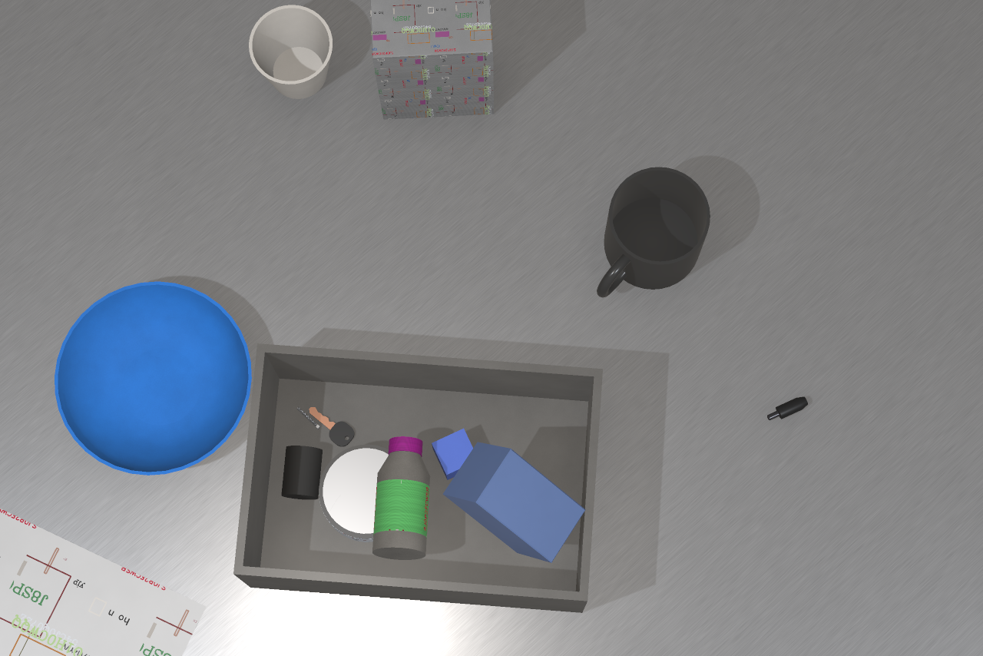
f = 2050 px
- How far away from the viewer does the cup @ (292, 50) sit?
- 196 cm
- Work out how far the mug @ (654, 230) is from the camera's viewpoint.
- 192 cm
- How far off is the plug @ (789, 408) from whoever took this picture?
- 187 cm
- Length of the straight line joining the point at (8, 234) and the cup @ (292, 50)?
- 32 cm
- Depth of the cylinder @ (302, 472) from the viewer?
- 184 cm
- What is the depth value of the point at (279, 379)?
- 189 cm
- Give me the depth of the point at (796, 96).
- 195 cm
